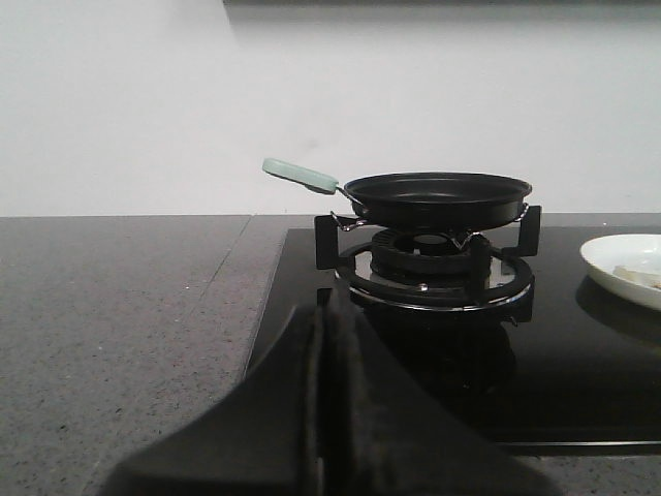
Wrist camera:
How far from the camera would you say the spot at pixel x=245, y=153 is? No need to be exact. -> 723mm
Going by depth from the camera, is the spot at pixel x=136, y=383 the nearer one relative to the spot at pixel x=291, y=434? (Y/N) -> N
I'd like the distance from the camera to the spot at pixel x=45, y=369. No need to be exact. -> 334mm
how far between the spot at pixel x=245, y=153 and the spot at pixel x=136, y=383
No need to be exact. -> 454mm
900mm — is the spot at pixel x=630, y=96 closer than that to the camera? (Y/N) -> Y
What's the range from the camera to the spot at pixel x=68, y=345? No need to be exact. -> 365mm
